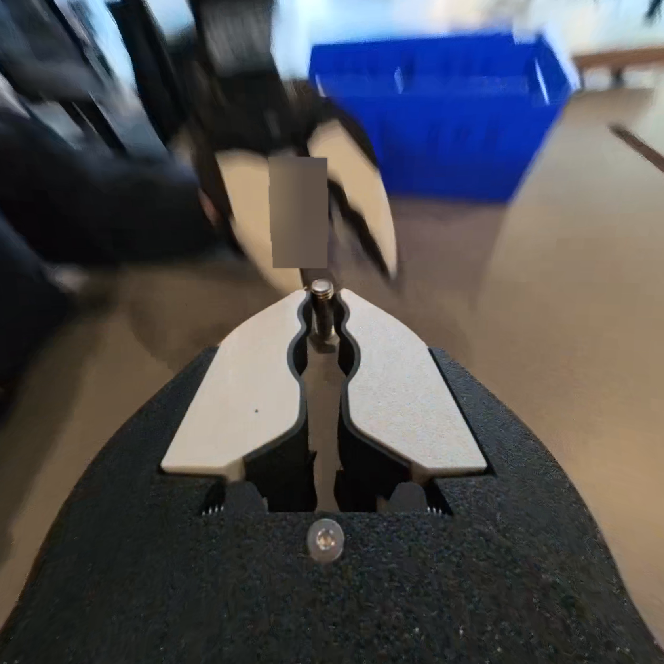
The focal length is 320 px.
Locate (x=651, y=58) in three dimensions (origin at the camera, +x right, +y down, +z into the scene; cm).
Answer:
(47.6, -41.1, 47.4)

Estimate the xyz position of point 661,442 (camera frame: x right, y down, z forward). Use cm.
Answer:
(17.0, 5.7, 17.2)

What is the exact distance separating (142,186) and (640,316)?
392mm

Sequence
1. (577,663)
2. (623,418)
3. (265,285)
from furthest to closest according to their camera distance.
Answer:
1. (265,285)
2. (623,418)
3. (577,663)

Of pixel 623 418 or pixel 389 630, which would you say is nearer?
pixel 389 630

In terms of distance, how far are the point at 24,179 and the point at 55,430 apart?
8.03 inches

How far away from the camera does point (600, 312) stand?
22.6 centimetres

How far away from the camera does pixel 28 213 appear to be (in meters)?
0.253

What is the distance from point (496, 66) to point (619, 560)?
0.472 metres

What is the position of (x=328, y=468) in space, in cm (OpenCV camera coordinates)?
(-0.3, 7.3, 17.4)

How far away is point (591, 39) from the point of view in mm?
496

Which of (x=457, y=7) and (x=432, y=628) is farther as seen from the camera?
(x=457, y=7)

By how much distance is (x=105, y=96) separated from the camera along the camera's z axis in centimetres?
194.2

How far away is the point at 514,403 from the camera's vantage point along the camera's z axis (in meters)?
0.190

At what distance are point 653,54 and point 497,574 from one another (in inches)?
30.17

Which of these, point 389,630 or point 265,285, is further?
point 265,285

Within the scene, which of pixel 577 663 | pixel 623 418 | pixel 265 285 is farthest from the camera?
pixel 265 285

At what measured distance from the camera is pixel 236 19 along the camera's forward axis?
0.523 feet

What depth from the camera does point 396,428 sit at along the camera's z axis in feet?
0.232

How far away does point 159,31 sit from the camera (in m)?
0.404

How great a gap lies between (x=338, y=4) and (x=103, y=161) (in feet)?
3.549

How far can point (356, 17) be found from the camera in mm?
780

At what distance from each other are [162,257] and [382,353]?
10.86 inches
